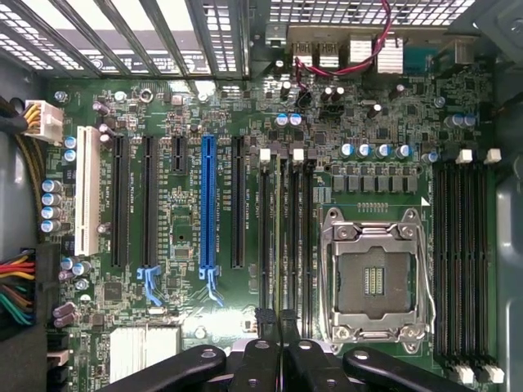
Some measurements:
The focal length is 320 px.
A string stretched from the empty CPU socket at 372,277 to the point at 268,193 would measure 9.3 centimeters.
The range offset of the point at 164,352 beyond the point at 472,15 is 3.3 centimeters.
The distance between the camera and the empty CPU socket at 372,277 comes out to 22.4 centimeters.
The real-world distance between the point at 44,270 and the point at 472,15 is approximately 30.1 centimeters.
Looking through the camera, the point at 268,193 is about 22.5 centimeters away.
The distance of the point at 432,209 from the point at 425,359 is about 10.6 centimeters.
